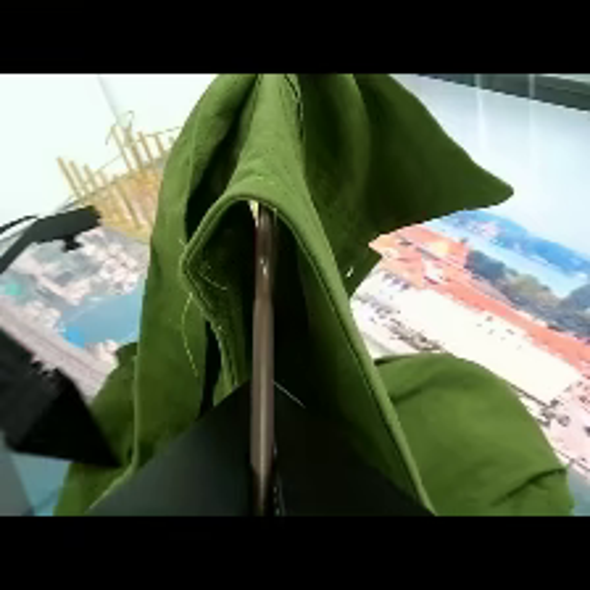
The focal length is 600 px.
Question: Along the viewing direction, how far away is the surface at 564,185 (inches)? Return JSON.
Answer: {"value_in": 29.7}

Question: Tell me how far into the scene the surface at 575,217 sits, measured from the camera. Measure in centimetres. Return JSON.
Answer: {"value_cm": 69.9}

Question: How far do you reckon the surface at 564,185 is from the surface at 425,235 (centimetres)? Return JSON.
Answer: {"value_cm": 18.7}

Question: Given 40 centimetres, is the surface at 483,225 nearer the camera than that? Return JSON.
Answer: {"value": false}

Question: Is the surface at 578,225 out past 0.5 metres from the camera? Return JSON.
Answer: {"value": true}

